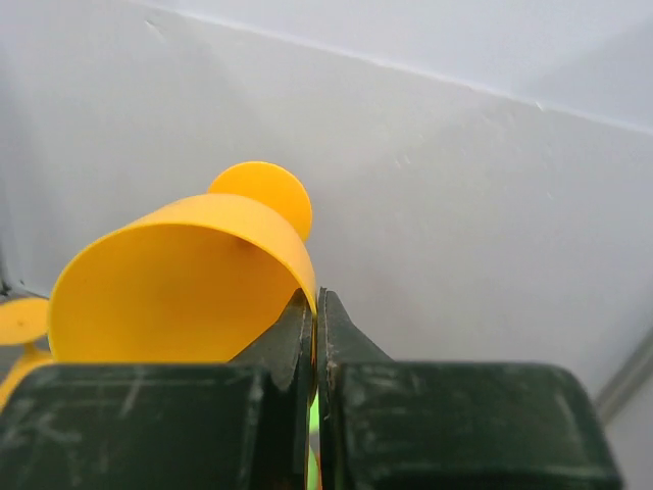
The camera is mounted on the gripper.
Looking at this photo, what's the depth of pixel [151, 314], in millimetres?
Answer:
157 millimetres from the camera.
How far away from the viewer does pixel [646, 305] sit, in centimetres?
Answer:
59.2 centimetres or so.
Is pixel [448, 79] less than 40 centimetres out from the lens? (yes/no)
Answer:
No
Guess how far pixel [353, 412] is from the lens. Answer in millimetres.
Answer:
Roughly 33 millimetres.
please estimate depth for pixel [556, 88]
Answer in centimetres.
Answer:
Depth: 49.0 centimetres.
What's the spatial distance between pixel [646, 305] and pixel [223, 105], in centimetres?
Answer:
Looks like 69.6 centimetres.
